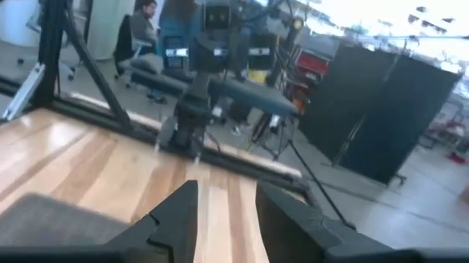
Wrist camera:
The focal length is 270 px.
Operator: From the wrist camera view, how far is the box lid at x=43, y=222 from the fingertips?
Robot: 10.5 inches
